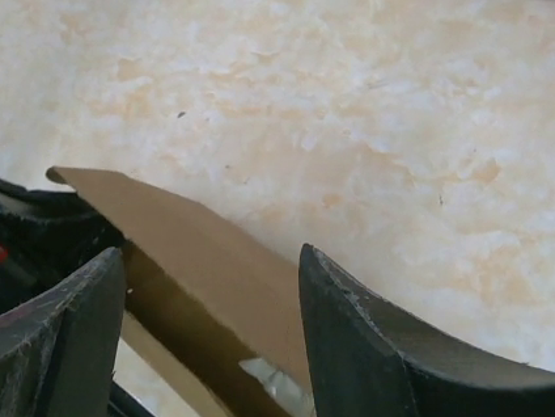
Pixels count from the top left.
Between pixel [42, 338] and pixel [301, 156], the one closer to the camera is pixel [42, 338].
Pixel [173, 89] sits nineteen inches from the camera.
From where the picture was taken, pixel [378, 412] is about three inches away.
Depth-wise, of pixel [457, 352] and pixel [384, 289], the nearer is pixel [457, 352].
